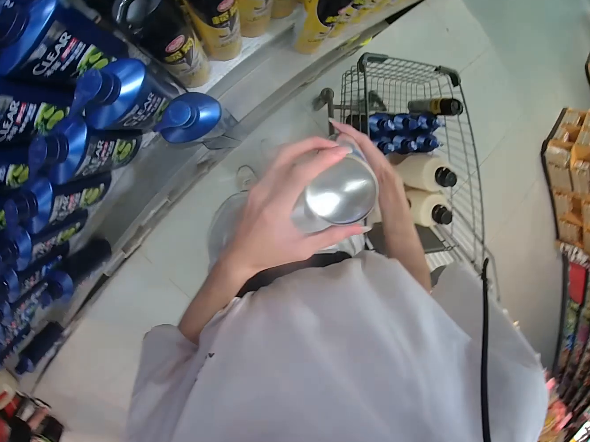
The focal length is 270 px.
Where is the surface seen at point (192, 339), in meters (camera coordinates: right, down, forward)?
(-0.142, 0.163, 0.333)

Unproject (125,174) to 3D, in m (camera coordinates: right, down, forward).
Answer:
(-0.333, -0.096, 0.457)

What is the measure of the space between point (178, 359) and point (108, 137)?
11.84 inches

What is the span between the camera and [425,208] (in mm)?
759

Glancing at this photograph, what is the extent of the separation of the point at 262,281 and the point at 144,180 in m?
0.34

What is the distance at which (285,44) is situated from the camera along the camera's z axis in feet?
1.56

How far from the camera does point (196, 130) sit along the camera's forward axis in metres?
0.35

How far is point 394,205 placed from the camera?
445 millimetres

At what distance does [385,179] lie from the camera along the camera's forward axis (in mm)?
451

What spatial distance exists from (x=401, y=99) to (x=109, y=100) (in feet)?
3.30

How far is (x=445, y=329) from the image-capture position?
0.22 meters

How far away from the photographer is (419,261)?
42.2 centimetres

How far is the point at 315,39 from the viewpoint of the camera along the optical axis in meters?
0.41

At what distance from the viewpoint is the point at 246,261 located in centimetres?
27.5

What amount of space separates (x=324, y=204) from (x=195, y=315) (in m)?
0.24

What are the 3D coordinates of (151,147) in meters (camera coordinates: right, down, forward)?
(-0.269, -0.142, 0.450)
